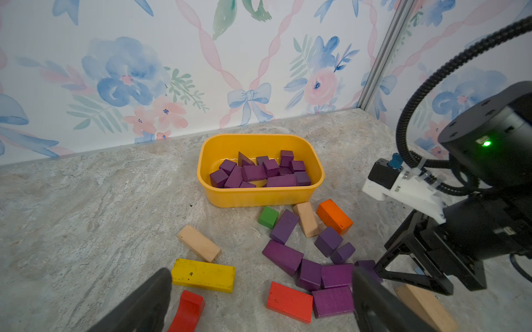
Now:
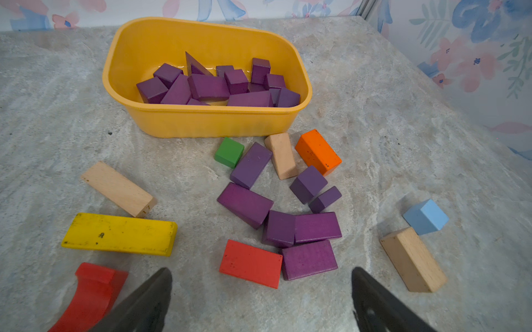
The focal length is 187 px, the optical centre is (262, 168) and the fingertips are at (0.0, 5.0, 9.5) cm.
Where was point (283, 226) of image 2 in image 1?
[312, 271]
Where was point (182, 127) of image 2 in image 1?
[238, 201]
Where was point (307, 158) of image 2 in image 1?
[325, 220]
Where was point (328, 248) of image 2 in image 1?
[348, 292]
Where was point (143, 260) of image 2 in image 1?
[214, 295]
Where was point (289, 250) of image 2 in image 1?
[318, 292]
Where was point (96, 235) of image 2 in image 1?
[187, 273]
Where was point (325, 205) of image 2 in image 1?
[343, 258]
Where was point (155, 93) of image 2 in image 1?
[220, 179]
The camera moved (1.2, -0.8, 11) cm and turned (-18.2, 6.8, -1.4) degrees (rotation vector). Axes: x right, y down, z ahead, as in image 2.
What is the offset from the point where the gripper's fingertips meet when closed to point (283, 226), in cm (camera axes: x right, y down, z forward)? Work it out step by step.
Same point in image 1: (312, 271)
Lens distortion: small, but non-square pixels can throw off triangulation
Estimated depth ≈ 19.7 cm
Right of the camera ≈ 2.2 cm
Down from the camera ≈ 5.7 cm
From the fingertips = (right, down, depth) - fingertips = (2.2, 5.7, 19.7) - (0.0, 5.0, 9.5) = (2.2, 0.7, 10.2) cm
Between the fingers? no
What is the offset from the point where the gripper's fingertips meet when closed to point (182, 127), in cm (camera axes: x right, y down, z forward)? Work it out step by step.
Same point in image 1: (238, 201)
Lens distortion: small
Corrected for the turn = (238, 201) rotated by (18.2, -6.8, 1.4) degrees = (215, 140)
Disparity in x = 215 - 182 = 33 px
Pixels from centre = 215 - 262 = -47 px
Depth = (focal length × move right - pixels from centre × move ahead) / disparity = (187 × 1.2 - (-47) × 11) / 33 = (224.4 - (-517)) / 33 = 741.4 / 33 = 22.5 cm
Right of the camera ≈ -9.6 cm
Down from the camera ≈ -4.6 cm
From the fingertips = (right, down, depth) - fingertips = (-9.6, -4.6, 22.5) - (0.0, 5.0, 9.5) = (-9.6, -9.6, 13.0) cm
Between the fingers? no
